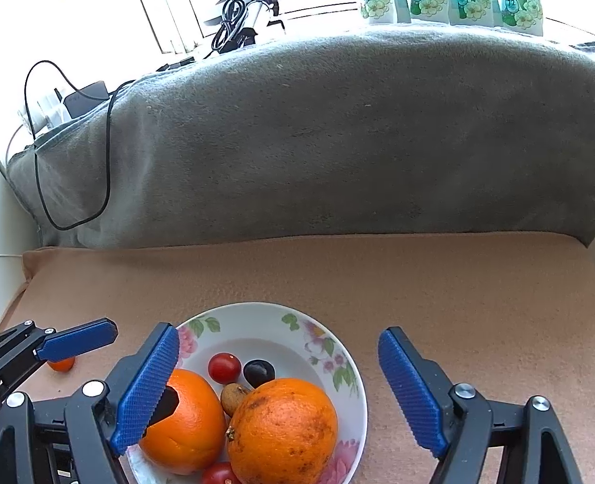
Question: Give me the depth of the small brown fruit at (x=233, y=397). Report lengths in centimetres.
Answer: 18cm.

Question: Of the white floral plate at (x=255, y=317) and the dark round fruit at (x=258, y=372), which has the smaller depth?
Answer: The dark round fruit.

Question: how far is the dark round fruit at (x=258, y=372) from the white floral plate at (x=255, y=317) in real life
Report lengths in centimetres.
Answer: 5cm.

